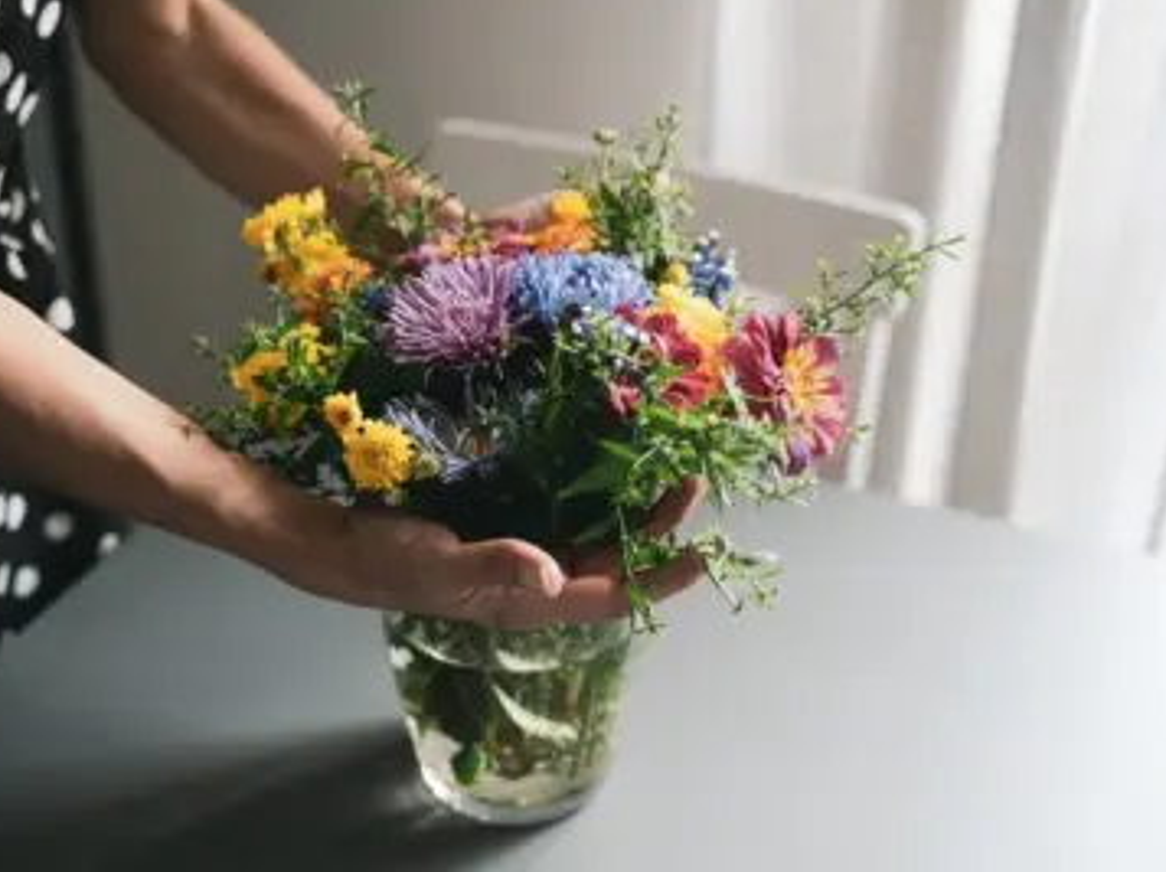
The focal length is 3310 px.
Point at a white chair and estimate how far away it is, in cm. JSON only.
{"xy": [726, 207], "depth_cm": 209.0}
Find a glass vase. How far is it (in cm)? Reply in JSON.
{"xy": [511, 713], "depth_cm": 162.0}
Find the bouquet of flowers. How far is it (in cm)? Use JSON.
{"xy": [534, 422], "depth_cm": 152.5}
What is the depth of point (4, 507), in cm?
203.8
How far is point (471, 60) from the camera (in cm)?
232.5
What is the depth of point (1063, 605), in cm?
184.1
